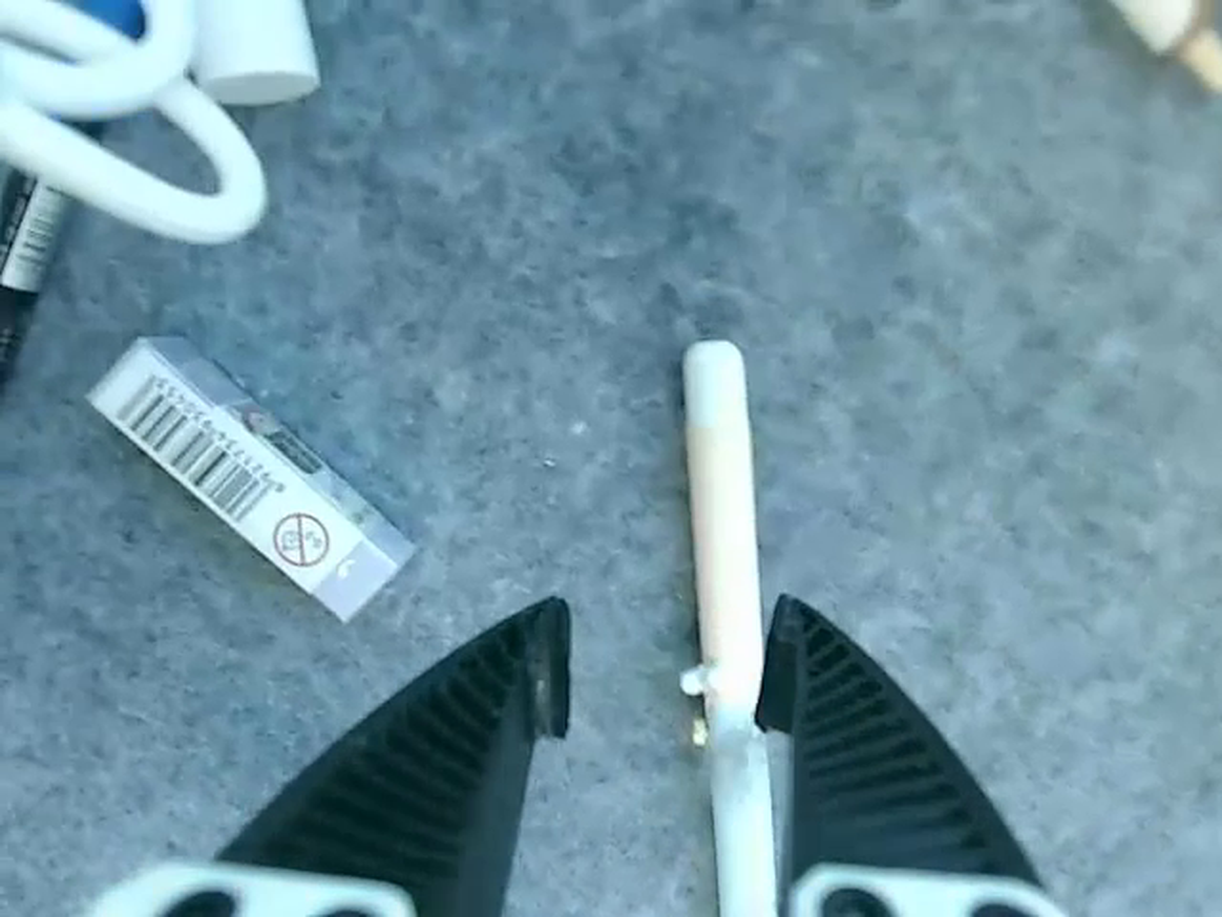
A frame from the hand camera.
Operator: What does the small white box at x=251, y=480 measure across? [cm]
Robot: approximately 1.9cm
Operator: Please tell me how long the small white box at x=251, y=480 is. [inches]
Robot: approximately 2.3in
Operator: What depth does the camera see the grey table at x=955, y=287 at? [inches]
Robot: approximately 6.5in
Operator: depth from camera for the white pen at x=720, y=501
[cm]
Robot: approximately 16.6cm
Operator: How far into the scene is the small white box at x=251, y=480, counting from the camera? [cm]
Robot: approximately 14.9cm
